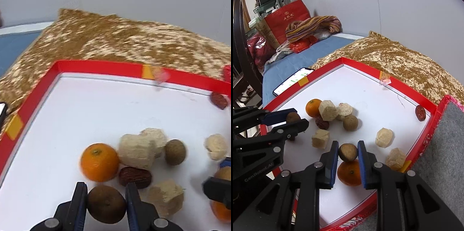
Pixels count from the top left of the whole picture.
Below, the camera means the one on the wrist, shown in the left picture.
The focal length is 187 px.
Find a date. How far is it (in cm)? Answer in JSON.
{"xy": [135, 177], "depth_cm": 13.0}
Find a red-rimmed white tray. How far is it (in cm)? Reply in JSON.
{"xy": [36, 105], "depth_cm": 19.5}
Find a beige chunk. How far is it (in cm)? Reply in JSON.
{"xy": [137, 150], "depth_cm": 12.6}
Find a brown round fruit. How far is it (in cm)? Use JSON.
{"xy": [107, 204], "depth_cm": 9.9}
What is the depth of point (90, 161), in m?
0.13
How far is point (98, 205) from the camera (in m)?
0.10
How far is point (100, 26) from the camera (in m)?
0.31
